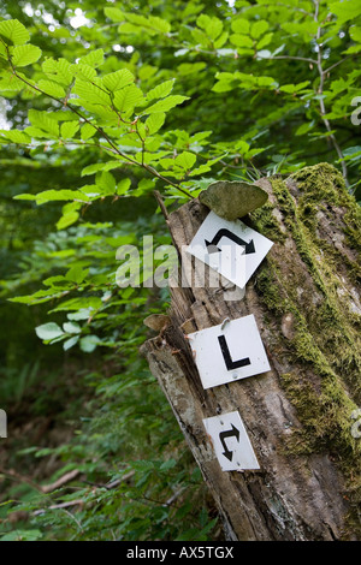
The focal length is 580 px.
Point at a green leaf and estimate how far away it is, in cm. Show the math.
Pixel: (166, 103)
Opposite edges: (142, 112), (188, 96)
Span in the image = sqrt((188 - 142)**2 + (112 - 96)**2) = 49 px
Physical span ~ 6.6 cm
Distance = focal length * physical span / span in the image = 580 * 6.6 / 49 = 78.1 cm
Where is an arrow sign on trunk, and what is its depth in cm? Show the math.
Pixel: (235, 441)
Opposite edges: (215, 416), (246, 469)
Span in the image = sqrt((246 - 215)**2 + (469 - 416)**2) = 61 px
Physical span ~ 8.1 cm
Distance = focal length * physical span / span in the image = 580 * 8.1 / 61 = 77.0 cm
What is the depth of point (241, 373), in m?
0.76
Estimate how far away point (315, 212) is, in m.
0.88
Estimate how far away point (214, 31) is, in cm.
109.0
